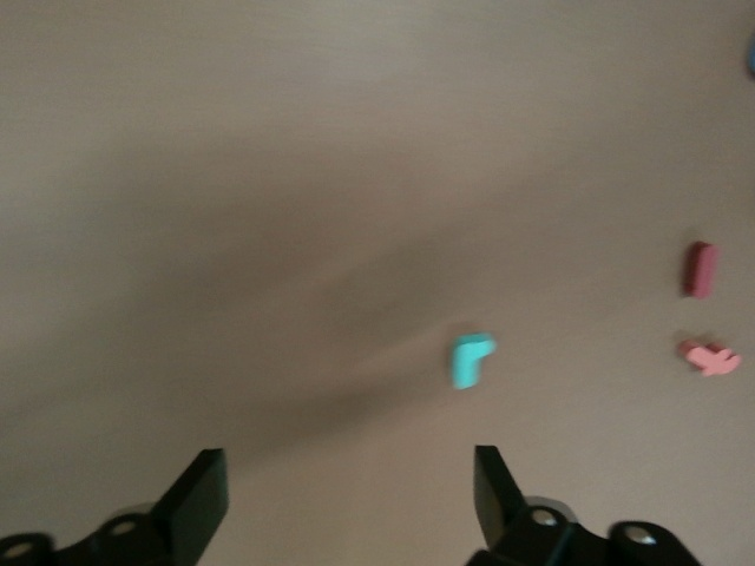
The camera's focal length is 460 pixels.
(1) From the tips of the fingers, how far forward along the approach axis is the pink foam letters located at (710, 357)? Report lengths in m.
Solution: about 0.078 metres
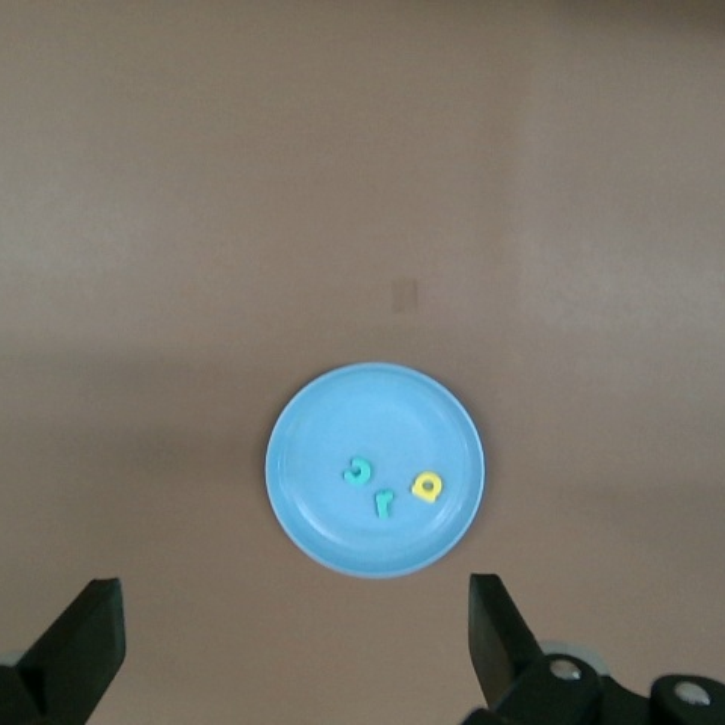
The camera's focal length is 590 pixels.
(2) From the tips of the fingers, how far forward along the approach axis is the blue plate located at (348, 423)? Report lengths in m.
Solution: about 0.383 metres
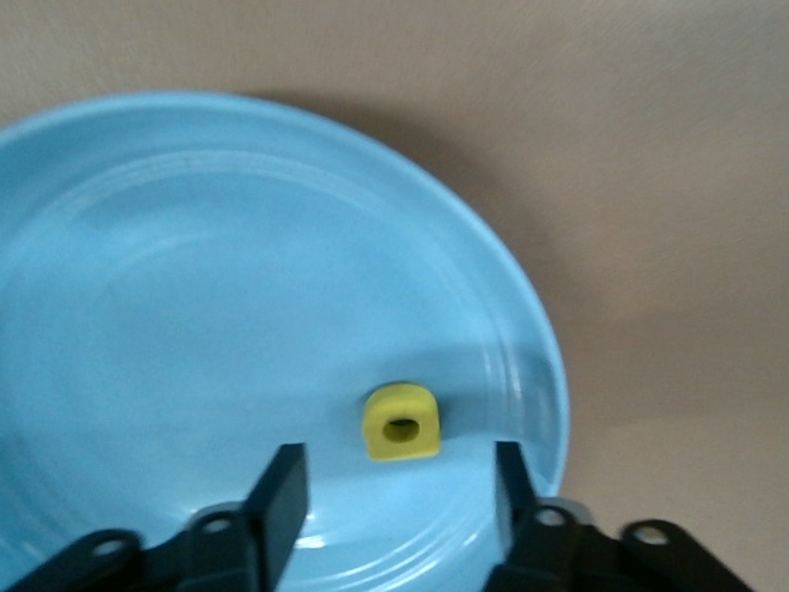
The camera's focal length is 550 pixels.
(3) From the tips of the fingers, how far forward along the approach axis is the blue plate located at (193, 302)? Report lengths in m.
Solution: about 0.007 metres
